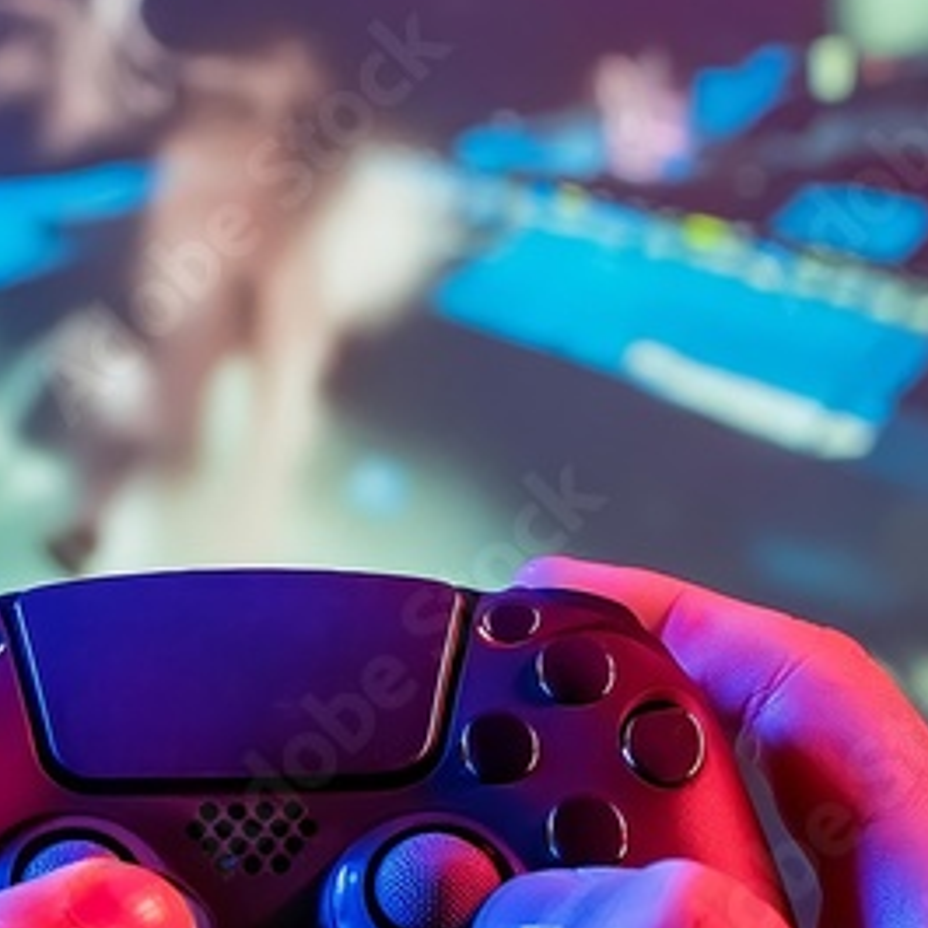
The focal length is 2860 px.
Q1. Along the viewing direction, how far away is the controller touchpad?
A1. The controller touchpad is at a depth of 0.428 m.

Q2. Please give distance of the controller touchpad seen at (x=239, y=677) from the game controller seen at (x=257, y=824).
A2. The distance from the controller touchpad seen at (x=239, y=677) to the game controller seen at (x=257, y=824) is 0.023 m.

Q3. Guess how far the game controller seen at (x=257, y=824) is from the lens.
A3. By my estimate, the game controller seen at (x=257, y=824) is 0.421 m from the camera.

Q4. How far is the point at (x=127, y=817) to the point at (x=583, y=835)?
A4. Straight-line distance, the point at (x=127, y=817) to the point at (x=583, y=835): 0.066 m.

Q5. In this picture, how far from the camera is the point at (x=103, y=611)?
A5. The estimated depth of the point at (x=103, y=611) from the camera is 0.439 m.

